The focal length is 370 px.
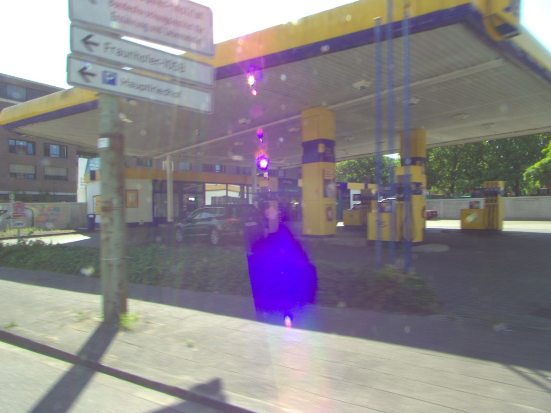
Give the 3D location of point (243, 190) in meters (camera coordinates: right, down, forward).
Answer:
(-2.99, -1.43, 34.06)

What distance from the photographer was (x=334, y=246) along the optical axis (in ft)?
38.9

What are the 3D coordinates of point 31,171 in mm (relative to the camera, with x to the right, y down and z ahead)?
(-30724, -4204, 45657)

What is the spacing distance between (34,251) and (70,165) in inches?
1750

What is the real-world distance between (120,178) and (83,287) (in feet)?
10.9

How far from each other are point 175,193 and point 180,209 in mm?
1053

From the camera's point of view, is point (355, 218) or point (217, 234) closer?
point (217, 234)

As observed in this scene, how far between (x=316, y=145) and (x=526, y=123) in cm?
1060

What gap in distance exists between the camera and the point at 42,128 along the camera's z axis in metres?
16.0

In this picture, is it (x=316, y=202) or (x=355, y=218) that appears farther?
(x=355, y=218)

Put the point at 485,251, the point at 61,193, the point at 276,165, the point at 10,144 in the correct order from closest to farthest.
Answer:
1. the point at 485,251
2. the point at 276,165
3. the point at 10,144
4. the point at 61,193

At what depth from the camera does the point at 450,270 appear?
7876 mm

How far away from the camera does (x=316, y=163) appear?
13.1m

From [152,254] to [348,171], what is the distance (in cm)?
3735

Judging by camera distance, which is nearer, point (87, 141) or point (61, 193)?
point (87, 141)

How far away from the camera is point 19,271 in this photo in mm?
9181

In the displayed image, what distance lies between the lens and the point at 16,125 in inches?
593

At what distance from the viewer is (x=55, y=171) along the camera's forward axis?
157 feet

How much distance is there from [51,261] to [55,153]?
4607 cm

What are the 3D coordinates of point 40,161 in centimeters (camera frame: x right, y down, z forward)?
(-2994, -553, 4632)

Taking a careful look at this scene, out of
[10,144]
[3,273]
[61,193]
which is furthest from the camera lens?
[61,193]

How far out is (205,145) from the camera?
1983 cm

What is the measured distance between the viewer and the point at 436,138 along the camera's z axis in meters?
20.0
